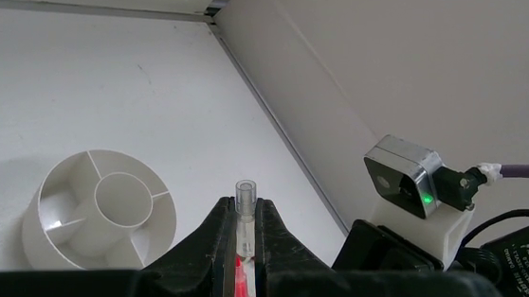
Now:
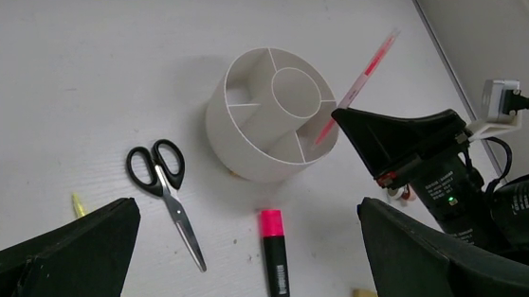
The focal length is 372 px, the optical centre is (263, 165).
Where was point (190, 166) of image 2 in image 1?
hidden
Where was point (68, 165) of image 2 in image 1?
out of view
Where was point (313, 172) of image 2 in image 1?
hidden
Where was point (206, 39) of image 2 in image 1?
[12, 137]
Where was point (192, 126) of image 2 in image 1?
[7, 246]
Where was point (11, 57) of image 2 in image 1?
out of view
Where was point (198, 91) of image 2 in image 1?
[9, 202]
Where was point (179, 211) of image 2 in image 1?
out of view
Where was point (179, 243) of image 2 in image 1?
out of view
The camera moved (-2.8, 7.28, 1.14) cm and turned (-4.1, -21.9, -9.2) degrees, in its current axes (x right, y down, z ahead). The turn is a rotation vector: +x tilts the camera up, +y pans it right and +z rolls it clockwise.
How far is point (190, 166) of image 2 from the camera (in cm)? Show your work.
Match in image 1: hidden, so can't triangulate
Depth ≈ 44.2 cm
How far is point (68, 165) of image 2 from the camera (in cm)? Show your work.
Match in image 1: out of view, so can't triangulate
Depth ≈ 38.3 cm
